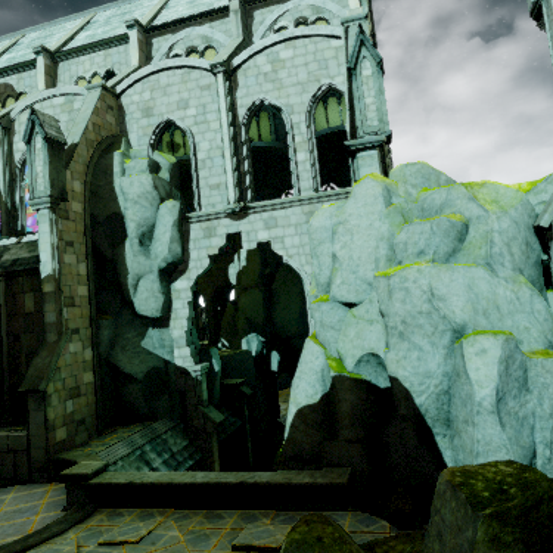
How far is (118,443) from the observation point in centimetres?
1716

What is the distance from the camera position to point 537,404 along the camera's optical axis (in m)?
9.74

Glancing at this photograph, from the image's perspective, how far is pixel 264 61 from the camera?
1993cm

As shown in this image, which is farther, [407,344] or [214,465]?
[214,465]

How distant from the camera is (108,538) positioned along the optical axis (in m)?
11.3

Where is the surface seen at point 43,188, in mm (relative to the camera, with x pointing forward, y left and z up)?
(17192, 8524, 3291)

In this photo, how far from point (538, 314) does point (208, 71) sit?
1683 cm

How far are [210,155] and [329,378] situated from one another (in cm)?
1187

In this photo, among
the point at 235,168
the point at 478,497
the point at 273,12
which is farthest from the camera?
the point at 273,12

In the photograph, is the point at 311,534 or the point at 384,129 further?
the point at 384,129

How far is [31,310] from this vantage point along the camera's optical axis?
59.4ft

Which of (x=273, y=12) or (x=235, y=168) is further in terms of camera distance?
(x=273, y=12)

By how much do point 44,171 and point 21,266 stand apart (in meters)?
3.85

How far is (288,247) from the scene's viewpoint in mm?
19253

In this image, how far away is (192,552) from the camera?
34.4 feet

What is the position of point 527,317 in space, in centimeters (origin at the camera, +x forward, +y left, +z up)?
(1033, -548, -87)

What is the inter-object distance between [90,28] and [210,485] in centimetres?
2886

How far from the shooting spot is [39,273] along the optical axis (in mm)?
17987

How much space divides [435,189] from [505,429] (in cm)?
597

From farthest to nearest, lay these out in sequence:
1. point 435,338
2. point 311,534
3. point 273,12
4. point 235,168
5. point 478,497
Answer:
point 273,12
point 235,168
point 435,338
point 311,534
point 478,497

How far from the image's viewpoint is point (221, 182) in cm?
2039

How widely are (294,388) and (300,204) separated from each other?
8.21m

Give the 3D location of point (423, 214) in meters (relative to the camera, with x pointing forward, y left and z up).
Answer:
(12.44, -3.93, 1.68)
